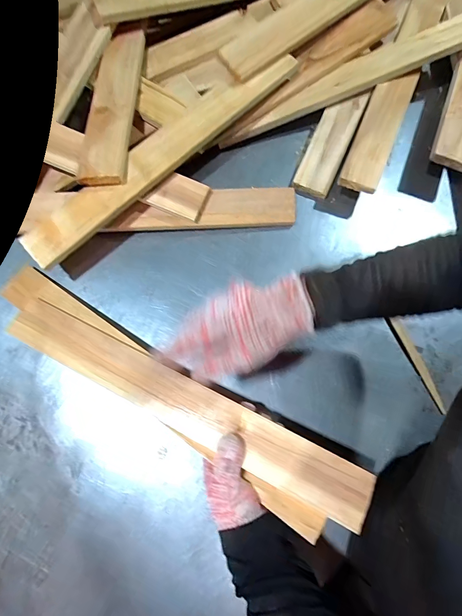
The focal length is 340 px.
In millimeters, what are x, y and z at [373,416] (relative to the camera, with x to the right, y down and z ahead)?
(203, 154, 477)

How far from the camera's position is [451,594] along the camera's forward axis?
0.475ft

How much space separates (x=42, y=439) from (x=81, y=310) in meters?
0.183

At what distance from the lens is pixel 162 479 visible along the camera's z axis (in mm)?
449

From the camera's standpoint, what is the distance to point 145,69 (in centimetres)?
57.7

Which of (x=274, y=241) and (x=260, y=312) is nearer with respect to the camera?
(x=260, y=312)

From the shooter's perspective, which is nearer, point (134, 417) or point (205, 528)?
point (205, 528)

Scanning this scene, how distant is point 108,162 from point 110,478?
43.2 cm

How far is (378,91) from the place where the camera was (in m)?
0.571

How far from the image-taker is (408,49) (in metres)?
0.567

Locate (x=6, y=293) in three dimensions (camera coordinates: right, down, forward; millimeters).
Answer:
(-333, -22, 498)

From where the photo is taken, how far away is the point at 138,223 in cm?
52.7

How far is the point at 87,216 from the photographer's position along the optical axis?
0.469m

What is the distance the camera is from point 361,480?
35.5 centimetres

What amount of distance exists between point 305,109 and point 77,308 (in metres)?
0.499

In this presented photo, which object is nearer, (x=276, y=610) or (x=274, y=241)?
(x=276, y=610)

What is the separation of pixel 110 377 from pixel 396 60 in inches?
26.53

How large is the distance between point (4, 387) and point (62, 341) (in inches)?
5.05

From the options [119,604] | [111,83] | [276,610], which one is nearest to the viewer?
[276,610]

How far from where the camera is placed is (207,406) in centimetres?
39.7

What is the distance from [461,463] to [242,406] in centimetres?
24.3

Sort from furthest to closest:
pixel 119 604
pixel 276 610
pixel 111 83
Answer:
pixel 111 83, pixel 119 604, pixel 276 610

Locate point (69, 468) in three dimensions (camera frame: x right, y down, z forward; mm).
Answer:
(-217, 216, 451)
